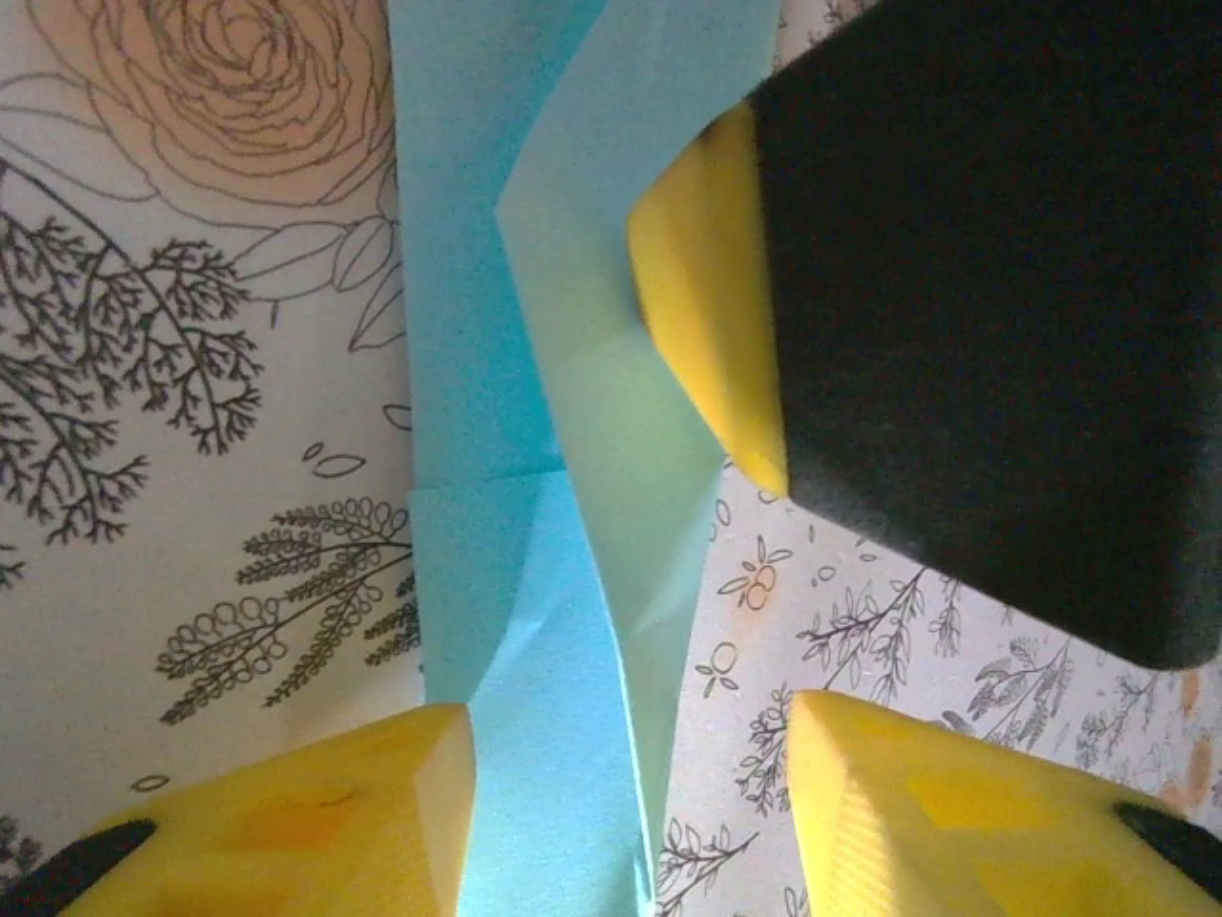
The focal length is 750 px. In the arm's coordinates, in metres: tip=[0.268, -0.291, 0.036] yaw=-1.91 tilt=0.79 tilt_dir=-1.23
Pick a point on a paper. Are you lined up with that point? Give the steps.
Paper: at (655, 71)
Going straight down, the gripper lands at: (548, 696)
Gap right in the picture ≈ 0.012 m
Gap up in the picture ≈ 0.090 m
Picture right, in the arm's axes = (cos(yaw), sin(yaw)) = (cos(-1.91), sin(-1.91)) = (-0.333, -0.943)
Picture up, in the arm's axes = (-sin(yaw), cos(yaw)) = (0.943, -0.333)
Move = gap right × picture right + gap up × picture up = 0.012 × (-0.333, -0.943) + 0.090 × (0.943, -0.333) = (0.081, -0.041) m
Goal = tip + move = (0.268, -0.291) + (0.081, -0.041) = (0.349, -0.332) m
Distance to move = √(0.081² + (-0.041)²) = 0.091 m
Lined up (within 0.02 m)? 0.091 ≥ 0.02, so no
